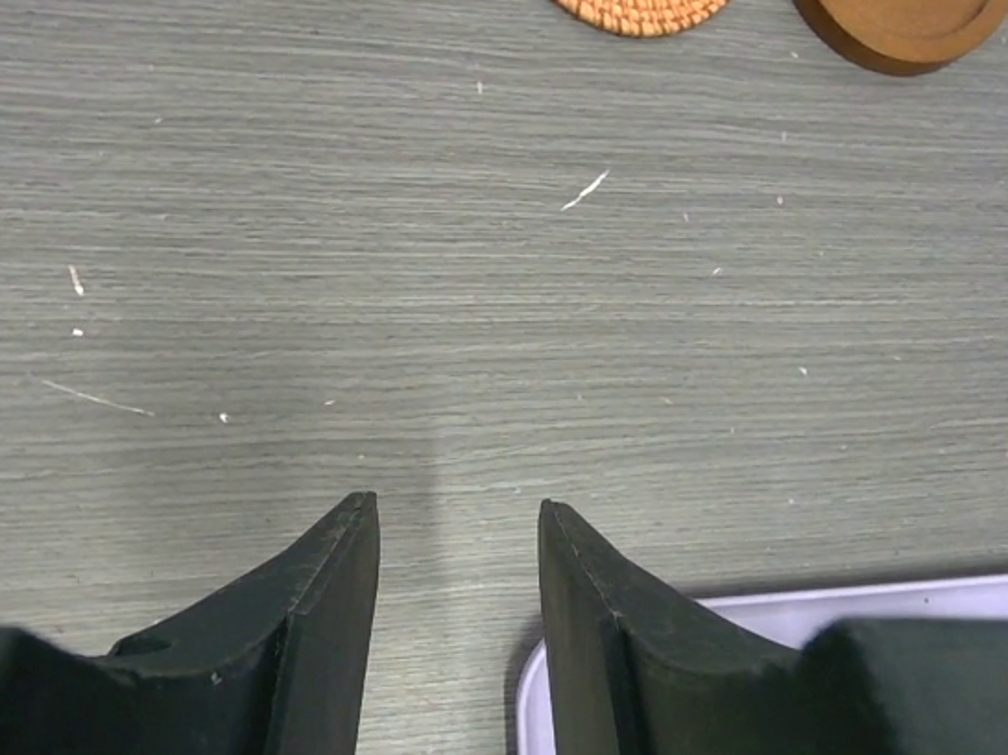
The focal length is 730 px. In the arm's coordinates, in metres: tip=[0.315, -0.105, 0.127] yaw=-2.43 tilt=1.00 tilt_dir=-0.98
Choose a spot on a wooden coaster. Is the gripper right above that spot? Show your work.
Wooden coaster: pixel (894, 28)
Where the gripper would land: (398, 510)
Gap right in the picture ≈ 0.199 m
Gap up in the picture ≈ 0.201 m
Picture right, in the arm's axes = (cos(yaw), sin(yaw)) = (cos(-2.43), sin(-2.43)) = (-0.757, -0.653)
Picture up, in the arm's axes = (-sin(yaw), cos(yaw)) = (0.653, -0.757)
Move = gap right × picture right + gap up × picture up = 0.199 × (-0.757, -0.653) + 0.201 × (0.653, -0.757) = (-0.019, -0.282) m
Target = tip + move = (0.315, -0.105) + (-0.019, -0.282) = (0.296, -0.387) m
Distance to move = √((-0.019)² + (-0.282)²) = 0.283 m
Lined up (within 0.02 m)? 0.283 ≥ 0.02, so no
